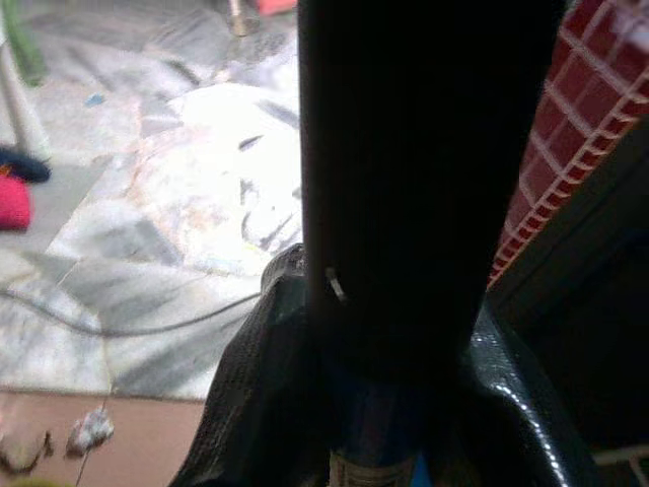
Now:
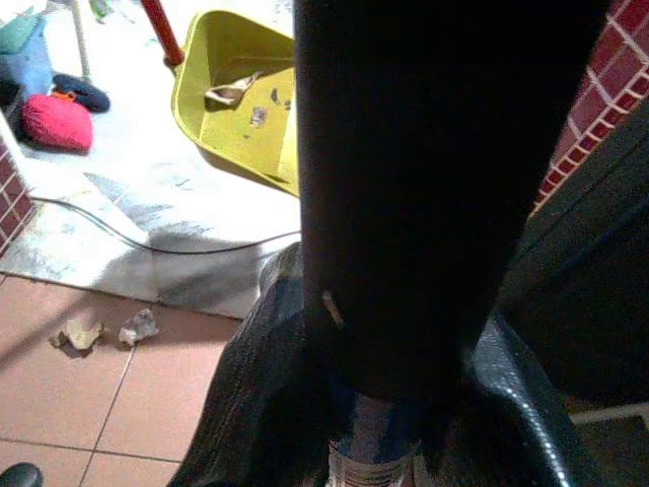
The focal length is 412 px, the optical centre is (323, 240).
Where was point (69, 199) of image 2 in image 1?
[5, 287]
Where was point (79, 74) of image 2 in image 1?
[14, 145]
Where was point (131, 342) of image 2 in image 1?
[82, 448]
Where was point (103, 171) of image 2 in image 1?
[45, 250]
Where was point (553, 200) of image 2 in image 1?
[516, 265]
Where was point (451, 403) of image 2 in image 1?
on the gripper
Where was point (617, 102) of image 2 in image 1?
[567, 173]
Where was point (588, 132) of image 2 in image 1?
[542, 201]
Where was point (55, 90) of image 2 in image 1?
out of view
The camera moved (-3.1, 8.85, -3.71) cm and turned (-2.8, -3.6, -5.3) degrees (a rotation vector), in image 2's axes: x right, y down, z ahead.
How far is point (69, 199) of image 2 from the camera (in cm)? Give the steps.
In image 1: (5, 287)
Lens distortion: small
Without the rotation = (5, 287) rotated by (2.8, 3.6, 5.3) degrees = (43, 238)
Shift in y = 238 - 199 = 39 px
Pixels from centre = 238 - 240 = -2 px
Depth = (focal length * move down - pixels from centre * move ahead) / shift = (412 * 8.85 - (-2) * (-3.71)) / 39 = (3646.2 - 7.42) / 39 = 3638.78 / 39 = 93.3 cm
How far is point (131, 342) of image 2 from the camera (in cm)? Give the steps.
In image 1: (82, 448)
Lens distortion: small
Without the rotation = (82, 448) rotated by (2.8, 3.6, 5.3) degrees = (104, 396)
Shift in y = 396 - 342 = 54 px
Pixels from centre = 396 - 240 = 156 px
Depth = (focal length * move down - pixels from centre * move ahead) / shift = (412 * 8.85 - 156 * (-3.71)) / 54 = (3646.2 - (-578.76)) / 54 = 4224.96 / 54 = 78.2 cm
